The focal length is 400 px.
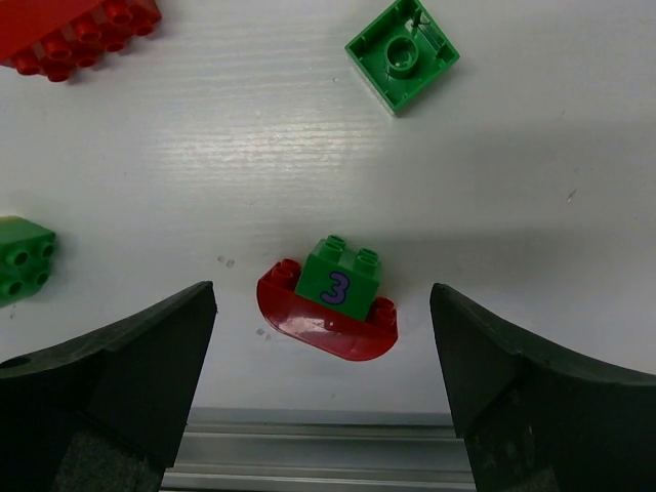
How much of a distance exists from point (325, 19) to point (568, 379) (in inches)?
6.62

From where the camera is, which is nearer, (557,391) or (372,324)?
(557,391)

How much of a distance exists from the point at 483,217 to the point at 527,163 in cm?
3.0

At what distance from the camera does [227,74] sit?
0.604 feet

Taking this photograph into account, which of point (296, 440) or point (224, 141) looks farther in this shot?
point (296, 440)

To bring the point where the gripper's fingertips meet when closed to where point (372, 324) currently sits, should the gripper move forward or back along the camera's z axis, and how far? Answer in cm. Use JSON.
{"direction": "forward", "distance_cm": 1.8}

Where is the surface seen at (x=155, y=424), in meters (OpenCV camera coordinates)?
(-0.047, 0.047, 0.104)

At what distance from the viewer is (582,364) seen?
0.254ft

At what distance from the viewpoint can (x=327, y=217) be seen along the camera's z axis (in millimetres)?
192

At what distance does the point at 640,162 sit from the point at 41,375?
0.214 m

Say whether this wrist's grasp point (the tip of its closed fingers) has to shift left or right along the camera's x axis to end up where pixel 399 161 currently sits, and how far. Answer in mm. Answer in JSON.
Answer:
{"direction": "right", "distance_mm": 34}

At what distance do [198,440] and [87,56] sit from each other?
20.5 cm

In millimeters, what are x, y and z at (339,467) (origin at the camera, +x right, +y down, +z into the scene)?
(2, 124, 221)

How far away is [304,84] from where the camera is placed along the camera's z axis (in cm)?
18.1

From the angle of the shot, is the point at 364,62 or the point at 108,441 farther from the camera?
the point at 364,62

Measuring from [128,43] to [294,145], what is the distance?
0.302 feet

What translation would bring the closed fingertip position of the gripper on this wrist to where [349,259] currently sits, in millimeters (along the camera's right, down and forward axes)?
(11, -12, 27)

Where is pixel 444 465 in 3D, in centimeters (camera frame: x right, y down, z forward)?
(5.8, 12.0, 21.4)

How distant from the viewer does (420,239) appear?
188 millimetres

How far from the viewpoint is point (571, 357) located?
82 millimetres

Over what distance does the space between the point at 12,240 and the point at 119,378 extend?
15.1 centimetres

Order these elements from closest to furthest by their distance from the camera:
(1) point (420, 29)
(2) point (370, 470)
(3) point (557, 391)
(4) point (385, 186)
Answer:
(3) point (557, 391) → (1) point (420, 29) → (4) point (385, 186) → (2) point (370, 470)

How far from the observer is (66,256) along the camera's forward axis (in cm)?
21.3

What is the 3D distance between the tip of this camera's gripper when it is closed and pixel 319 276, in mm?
17

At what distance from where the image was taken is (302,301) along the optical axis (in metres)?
0.168

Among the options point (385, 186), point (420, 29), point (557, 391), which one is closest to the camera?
point (557, 391)

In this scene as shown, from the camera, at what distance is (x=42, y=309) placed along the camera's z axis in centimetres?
22.1
